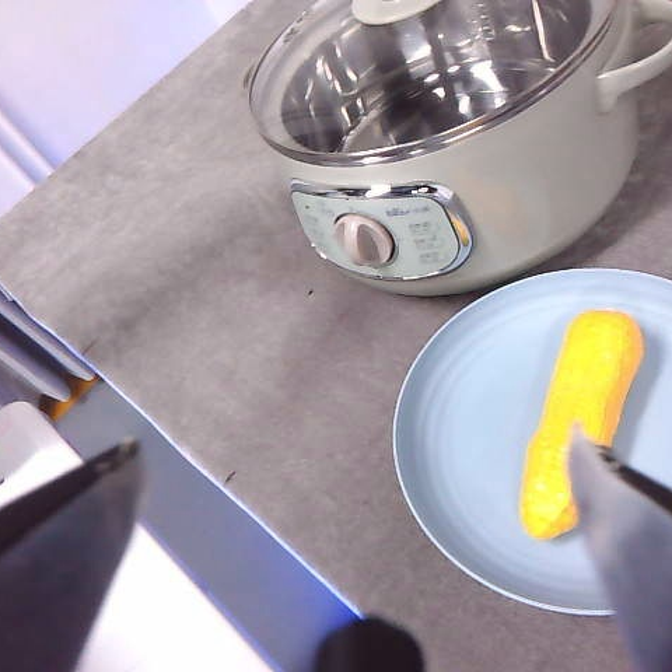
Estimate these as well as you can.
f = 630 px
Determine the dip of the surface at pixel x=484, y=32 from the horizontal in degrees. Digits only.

77

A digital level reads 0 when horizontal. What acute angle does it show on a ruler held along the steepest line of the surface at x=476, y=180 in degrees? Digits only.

84

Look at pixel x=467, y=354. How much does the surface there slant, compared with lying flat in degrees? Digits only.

27

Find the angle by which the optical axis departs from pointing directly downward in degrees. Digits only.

43

